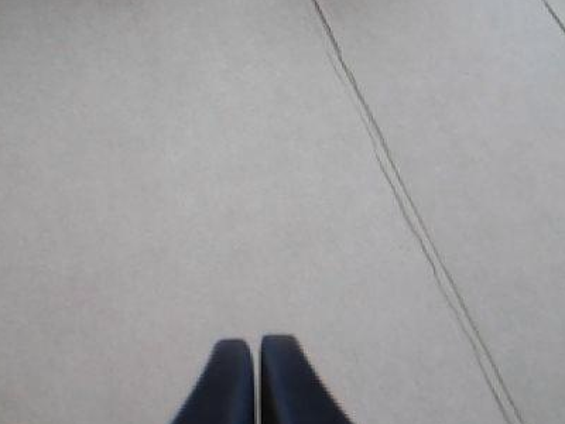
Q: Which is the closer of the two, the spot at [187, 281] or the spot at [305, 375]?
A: spot at [305, 375]
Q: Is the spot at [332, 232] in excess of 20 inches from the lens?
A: No
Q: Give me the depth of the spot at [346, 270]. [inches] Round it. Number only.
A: 12
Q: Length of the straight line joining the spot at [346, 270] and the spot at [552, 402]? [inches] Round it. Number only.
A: 4
